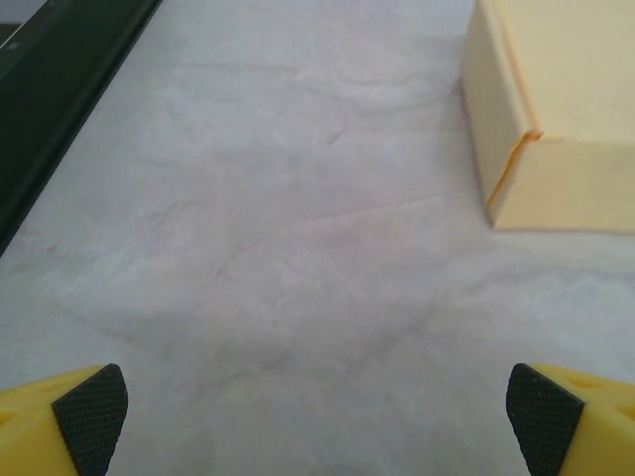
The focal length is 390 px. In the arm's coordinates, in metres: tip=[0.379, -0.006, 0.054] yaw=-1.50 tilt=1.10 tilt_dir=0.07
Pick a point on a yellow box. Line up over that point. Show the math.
Yellow box: at (550, 63)
Where the gripper would land: (314, 420)
Offset right in the image ≈ 0.094 m
Offset up in the image ≈ 0.118 m
Image right, in the arm's axes = (cos(yaw), sin(yaw)) = (cos(-1.50), sin(-1.50)) = (0.071, -0.997)
Image up, in the arm's axes = (-sin(yaw), cos(yaw)) = (0.997, 0.071)
Move = offset right * image right + offset up * image up = 0.094 * (0.071, -0.997) + 0.118 * (0.997, 0.071) = (0.124, -0.085) m
Target = tip + move = (0.379, -0.006) + (0.124, -0.085) = (0.503, -0.091) m
Distance to move = sqrt(0.124^2 + (-0.085)^2) = 0.150 m
Lined up to begin with (within 0.02 m)? 0.150 >= 0.02, so no
